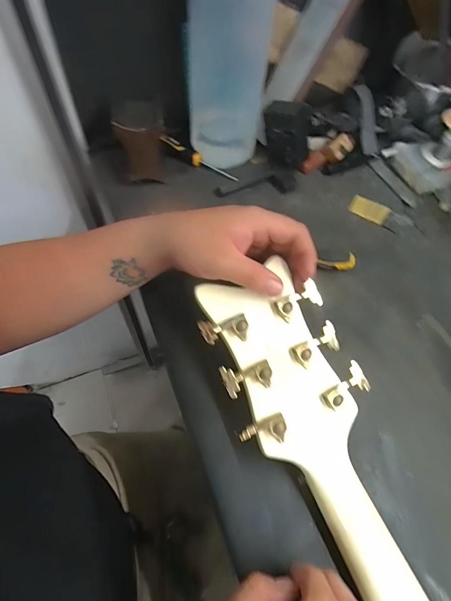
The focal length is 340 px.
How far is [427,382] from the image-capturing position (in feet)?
1.222

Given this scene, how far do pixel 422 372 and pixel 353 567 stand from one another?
0.683 ft

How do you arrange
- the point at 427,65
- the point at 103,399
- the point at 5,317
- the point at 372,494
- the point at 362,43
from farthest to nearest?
the point at 103,399 → the point at 427,65 → the point at 362,43 → the point at 5,317 → the point at 372,494

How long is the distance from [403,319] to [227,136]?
356mm

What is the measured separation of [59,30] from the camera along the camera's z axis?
0.406m

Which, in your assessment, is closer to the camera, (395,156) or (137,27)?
(137,27)

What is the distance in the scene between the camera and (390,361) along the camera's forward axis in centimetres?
38.0

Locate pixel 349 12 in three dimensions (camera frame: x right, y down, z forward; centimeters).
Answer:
(15.0, -34.8, 41.8)

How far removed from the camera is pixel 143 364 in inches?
43.47

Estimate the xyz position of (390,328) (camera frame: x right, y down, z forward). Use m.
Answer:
(0.192, 0.033, 0.399)

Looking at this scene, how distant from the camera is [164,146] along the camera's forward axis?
49.8 cm

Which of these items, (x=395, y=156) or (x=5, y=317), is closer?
(x=5, y=317)

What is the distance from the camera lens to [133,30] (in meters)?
0.428

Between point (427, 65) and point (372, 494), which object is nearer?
point (372, 494)

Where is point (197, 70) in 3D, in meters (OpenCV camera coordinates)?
(-0.034, -0.289, 0.436)

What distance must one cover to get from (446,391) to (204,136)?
18.26 inches

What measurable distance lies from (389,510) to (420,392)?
0.126 meters

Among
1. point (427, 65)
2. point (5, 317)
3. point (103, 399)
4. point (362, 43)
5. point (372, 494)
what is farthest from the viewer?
point (103, 399)

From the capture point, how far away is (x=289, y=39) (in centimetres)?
46.7

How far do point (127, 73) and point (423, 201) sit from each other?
1.539 feet

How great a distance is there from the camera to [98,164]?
19.63 inches

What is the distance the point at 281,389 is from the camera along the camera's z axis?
0.307 meters

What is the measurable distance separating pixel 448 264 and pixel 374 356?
0.579 ft
